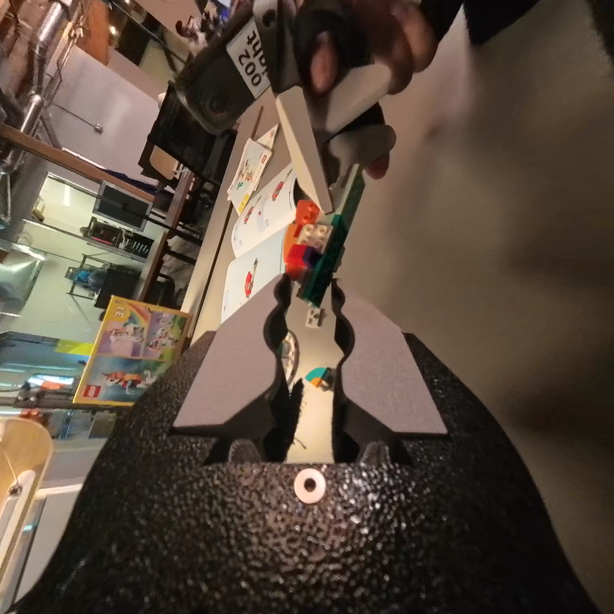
**Roughly how far is the surface at (x=569, y=373) from the surface at (x=3, y=333) in the actual scene? In metres, please. Digits only.**
7.13

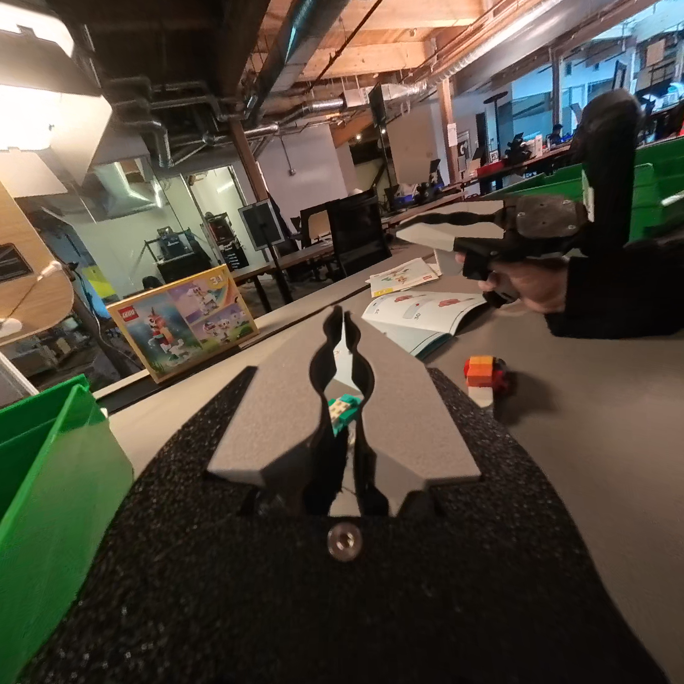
**Roughly how far is the surface at (x=627, y=414) from the surface at (x=407, y=434) in the actual scene? In metres, please. Digits only.**
0.19

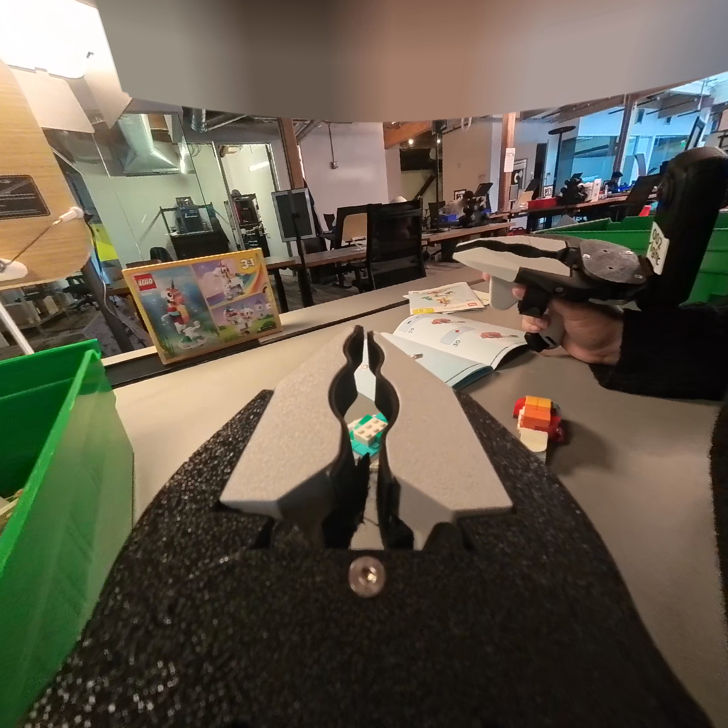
**Roughly how far is the surface at (x=532, y=404) from the surface at (x=692, y=223) in the actual scene? In metres, please. Digits only.**
0.17

